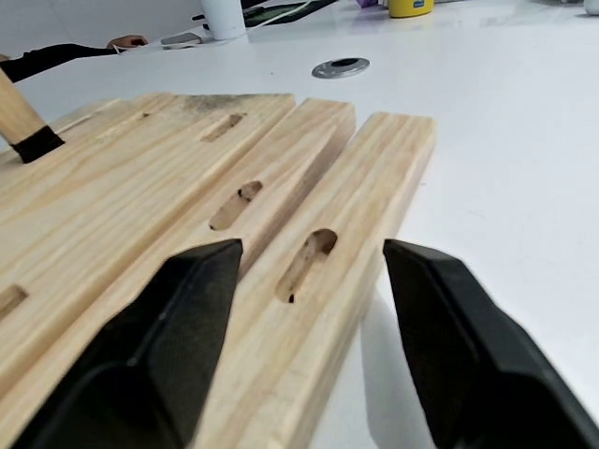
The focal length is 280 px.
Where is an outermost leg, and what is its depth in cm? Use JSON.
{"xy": [356, 216], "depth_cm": 10.5}
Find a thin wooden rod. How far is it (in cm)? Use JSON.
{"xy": [17, 112], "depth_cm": 17.7}
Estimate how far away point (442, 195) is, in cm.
13.3
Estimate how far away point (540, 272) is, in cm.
9.9
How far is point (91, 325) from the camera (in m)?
0.090
